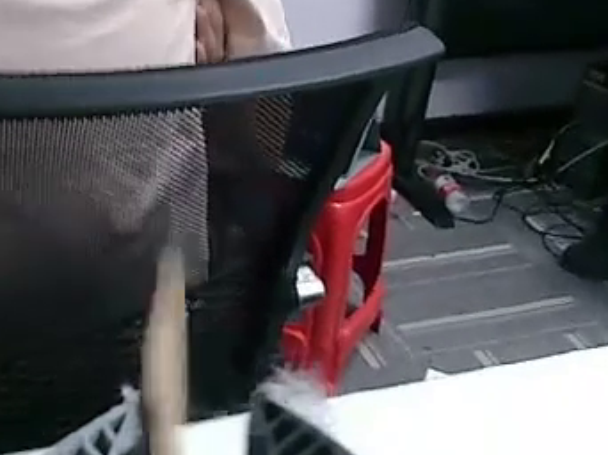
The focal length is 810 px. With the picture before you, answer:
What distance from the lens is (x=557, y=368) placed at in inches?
21.28

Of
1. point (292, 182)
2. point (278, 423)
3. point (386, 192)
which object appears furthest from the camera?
point (386, 192)

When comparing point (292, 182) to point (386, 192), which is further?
point (386, 192)

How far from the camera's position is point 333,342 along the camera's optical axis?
4.031ft

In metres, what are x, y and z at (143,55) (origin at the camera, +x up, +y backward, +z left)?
(0.128, -0.596, 0.119)

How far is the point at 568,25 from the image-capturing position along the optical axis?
2011 millimetres

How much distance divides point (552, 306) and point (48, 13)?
1.28 meters

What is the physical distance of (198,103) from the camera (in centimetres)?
48.6

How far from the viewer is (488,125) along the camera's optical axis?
82.96 inches

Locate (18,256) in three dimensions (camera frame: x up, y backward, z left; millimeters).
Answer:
(-21, -557, 203)

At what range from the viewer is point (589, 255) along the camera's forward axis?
1721mm

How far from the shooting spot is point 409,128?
6.023ft

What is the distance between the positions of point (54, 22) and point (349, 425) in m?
0.34

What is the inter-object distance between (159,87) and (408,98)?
53.96 inches

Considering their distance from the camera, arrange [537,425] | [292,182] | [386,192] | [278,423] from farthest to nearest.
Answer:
1. [386,192]
2. [292,182]
3. [537,425]
4. [278,423]

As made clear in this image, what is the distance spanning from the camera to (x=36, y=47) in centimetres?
55.2

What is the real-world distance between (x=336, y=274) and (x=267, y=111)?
0.69m

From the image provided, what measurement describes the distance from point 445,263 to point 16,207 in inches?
48.63

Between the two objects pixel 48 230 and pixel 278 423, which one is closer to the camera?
pixel 278 423

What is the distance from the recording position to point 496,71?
2.02 m

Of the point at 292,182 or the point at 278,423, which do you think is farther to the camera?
the point at 292,182

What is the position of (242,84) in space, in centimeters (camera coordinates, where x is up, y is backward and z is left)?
(8.7, -49.6, 3.7)

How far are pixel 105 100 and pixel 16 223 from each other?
130 mm
